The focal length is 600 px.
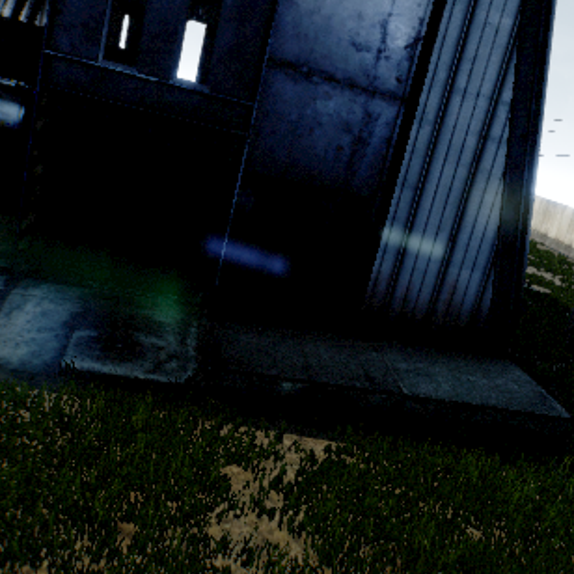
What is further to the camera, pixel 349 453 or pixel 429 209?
pixel 429 209

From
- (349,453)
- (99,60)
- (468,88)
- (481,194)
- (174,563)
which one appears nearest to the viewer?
(174,563)

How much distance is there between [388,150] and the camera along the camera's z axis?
14.5 metres

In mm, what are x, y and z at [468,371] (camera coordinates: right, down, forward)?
(4671, 2106, 14946)

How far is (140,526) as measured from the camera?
27.0 feet

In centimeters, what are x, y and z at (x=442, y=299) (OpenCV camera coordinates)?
(432, 28, 1603)

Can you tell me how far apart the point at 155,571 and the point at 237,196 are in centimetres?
886

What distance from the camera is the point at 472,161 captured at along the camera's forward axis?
48.8 ft

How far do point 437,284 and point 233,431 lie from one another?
24.2 feet

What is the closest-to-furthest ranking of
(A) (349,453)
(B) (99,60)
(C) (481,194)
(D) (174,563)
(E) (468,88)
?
(D) (174,563)
(A) (349,453)
(B) (99,60)
(E) (468,88)
(C) (481,194)

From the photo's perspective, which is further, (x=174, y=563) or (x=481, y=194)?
(x=481, y=194)

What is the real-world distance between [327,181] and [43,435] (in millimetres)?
8478

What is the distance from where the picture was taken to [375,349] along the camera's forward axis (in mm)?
14983

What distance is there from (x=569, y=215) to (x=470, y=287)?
3487 cm

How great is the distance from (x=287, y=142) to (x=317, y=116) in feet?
3.13

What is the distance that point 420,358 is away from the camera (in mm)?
15063

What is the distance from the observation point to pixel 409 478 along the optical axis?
10460 millimetres

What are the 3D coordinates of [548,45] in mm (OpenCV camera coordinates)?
(6462, -5957, 13744)

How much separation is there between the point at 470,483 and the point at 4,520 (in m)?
7.47

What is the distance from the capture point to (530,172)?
1484cm

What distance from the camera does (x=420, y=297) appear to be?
52.3ft

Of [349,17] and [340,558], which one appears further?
[349,17]

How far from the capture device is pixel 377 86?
14009 mm
